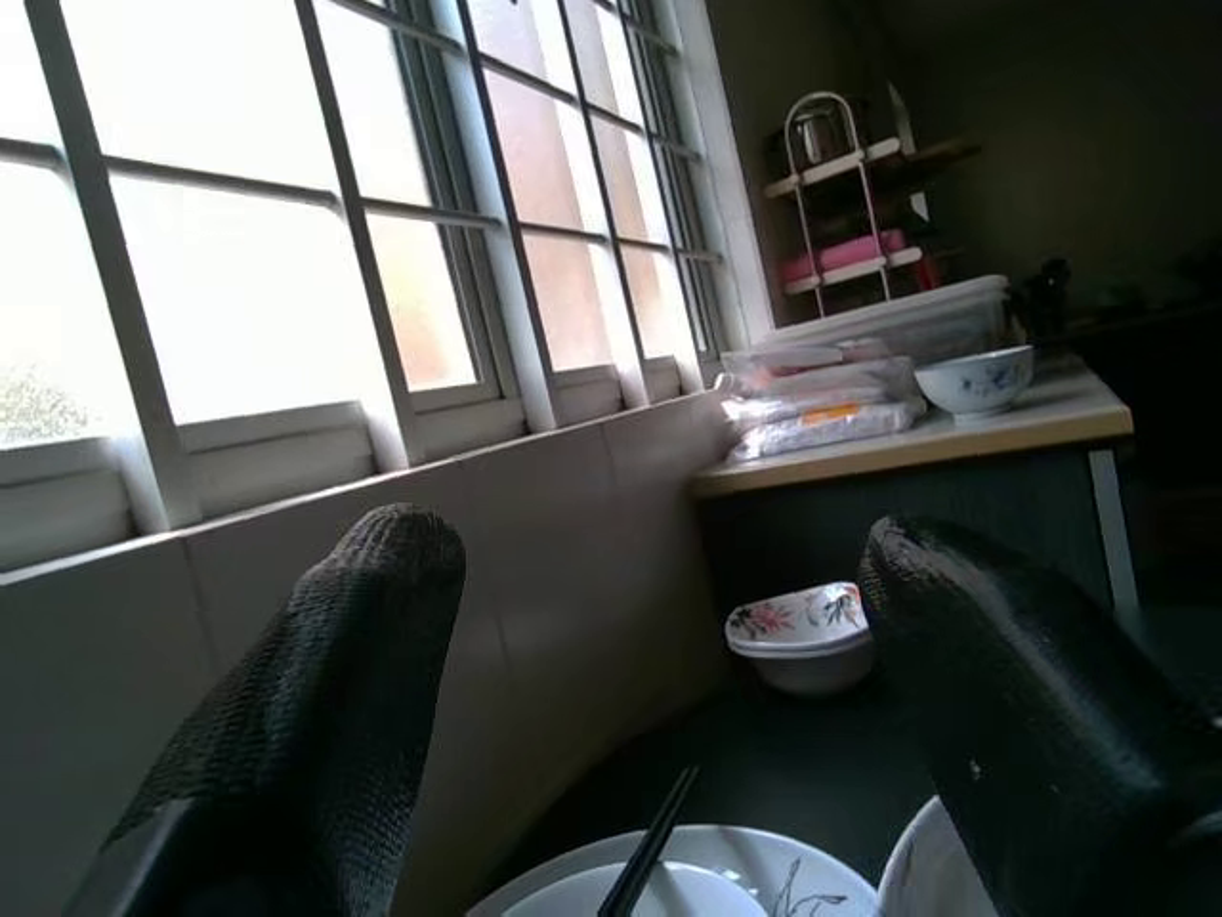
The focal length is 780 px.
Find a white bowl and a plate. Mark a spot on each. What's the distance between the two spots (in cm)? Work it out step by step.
White bowl: pixel (978, 386), depth ≈ 77.5 cm
Plate: pixel (791, 877), depth ≈ 36.7 cm
Difference across the image ≈ 39.1 cm
Depth difference = 77.5 - 36.7 = 40.8 cm
Distance = √(difference across the image² + depth difference²) = √(39.1² + 40.8²) = 56.5 cm
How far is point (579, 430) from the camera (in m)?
0.68
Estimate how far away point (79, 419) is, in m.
0.42
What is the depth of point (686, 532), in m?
0.84
